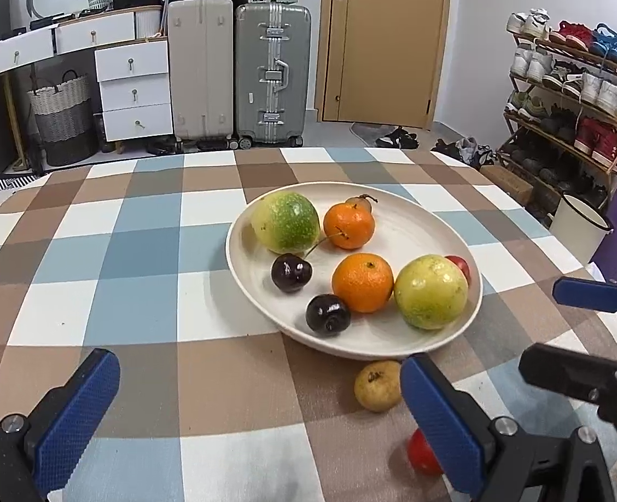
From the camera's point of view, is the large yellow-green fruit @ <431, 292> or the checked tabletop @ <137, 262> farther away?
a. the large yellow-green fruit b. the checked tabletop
b. the checked tabletop
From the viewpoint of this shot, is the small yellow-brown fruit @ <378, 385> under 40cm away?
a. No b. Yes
b. Yes
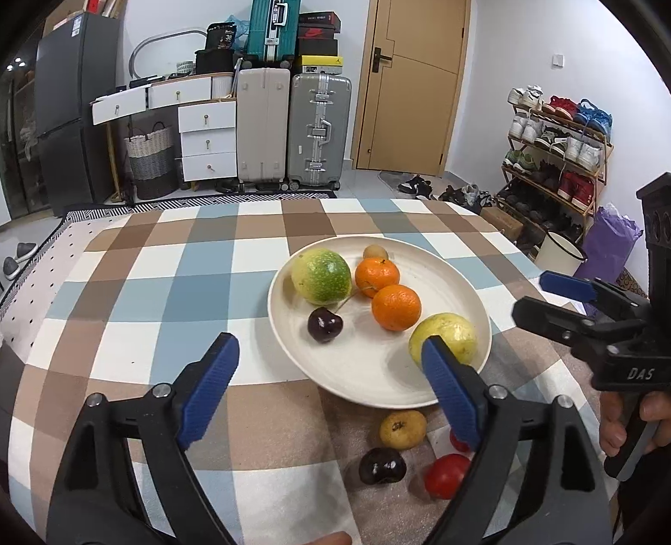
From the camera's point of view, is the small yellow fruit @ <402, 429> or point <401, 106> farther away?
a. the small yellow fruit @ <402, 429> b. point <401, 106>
b. point <401, 106>
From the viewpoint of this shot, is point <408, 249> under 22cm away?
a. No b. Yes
a. No
